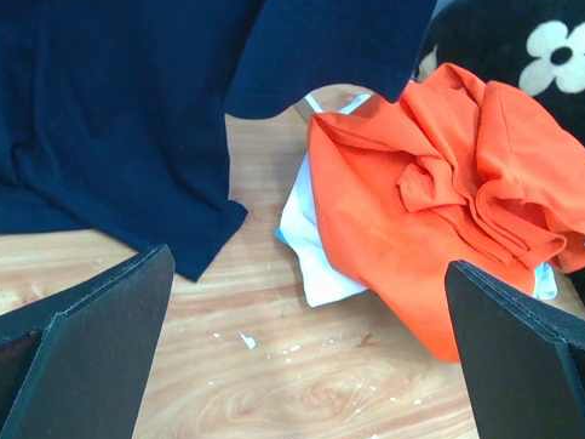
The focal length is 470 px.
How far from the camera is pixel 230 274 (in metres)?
0.438

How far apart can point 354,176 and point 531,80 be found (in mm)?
345

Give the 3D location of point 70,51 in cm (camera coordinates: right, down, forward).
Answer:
(-18.1, -13.7, 38.6)

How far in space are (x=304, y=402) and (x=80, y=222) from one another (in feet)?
0.793

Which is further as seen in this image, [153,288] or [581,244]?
[581,244]

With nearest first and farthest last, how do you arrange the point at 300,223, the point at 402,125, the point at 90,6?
the point at 90,6 < the point at 402,125 < the point at 300,223

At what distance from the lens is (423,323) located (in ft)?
1.198

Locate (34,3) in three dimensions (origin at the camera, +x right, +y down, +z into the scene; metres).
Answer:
(-0.213, -0.179, 0.390)

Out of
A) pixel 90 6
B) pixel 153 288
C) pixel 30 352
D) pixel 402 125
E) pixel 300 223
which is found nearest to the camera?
pixel 30 352

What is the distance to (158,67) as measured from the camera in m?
0.349

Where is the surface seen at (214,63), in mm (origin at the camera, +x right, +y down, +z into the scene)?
(-55, -112, 338)

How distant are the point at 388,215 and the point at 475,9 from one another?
448mm

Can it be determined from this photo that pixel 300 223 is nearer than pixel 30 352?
No

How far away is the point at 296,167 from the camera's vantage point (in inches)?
21.75

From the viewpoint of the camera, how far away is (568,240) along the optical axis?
0.397 metres

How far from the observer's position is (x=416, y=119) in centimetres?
40.7

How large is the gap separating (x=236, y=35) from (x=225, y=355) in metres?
0.248

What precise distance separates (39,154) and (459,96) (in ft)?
1.260

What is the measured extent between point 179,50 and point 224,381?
0.830ft

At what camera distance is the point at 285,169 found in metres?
0.546

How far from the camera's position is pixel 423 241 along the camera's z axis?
387 mm

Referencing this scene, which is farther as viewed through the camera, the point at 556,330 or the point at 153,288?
the point at 153,288

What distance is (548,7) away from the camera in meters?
0.588
